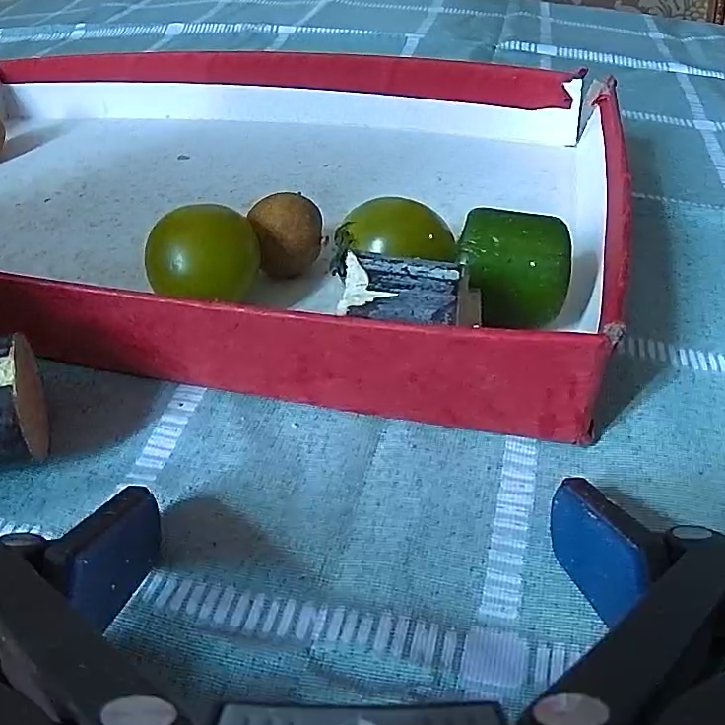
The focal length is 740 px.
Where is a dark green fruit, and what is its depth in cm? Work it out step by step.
Location: (202, 250)
Endpoints: (145, 248), (259, 255)
Size in pixels = √((259 − 145)² + (255 − 248)²) = 114 px
True size ≈ 3.4 cm
Distance = focal length × true size ÷ size in pixels = 740 × 3.4 ÷ 114 = 22.1 cm
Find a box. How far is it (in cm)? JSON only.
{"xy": [32, 241], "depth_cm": 26.1}
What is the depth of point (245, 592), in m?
0.15
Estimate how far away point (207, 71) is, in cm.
34.0
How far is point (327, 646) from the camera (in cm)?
13.7
